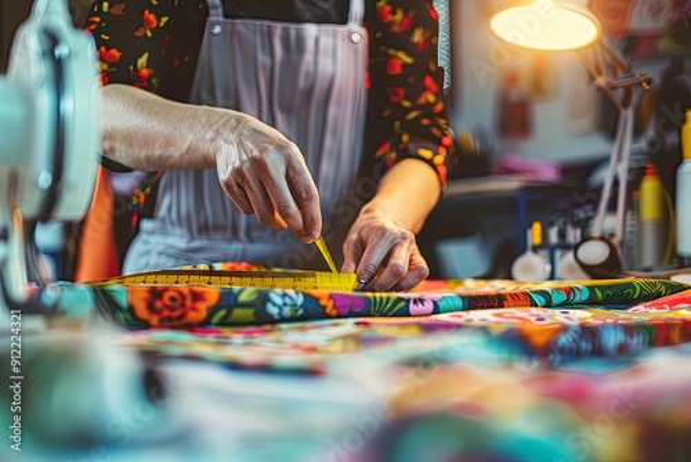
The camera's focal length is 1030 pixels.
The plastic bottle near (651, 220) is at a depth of 1.50 metres.
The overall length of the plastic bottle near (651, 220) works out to 0.15 metres.
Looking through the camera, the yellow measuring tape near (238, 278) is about 1.19 metres away.
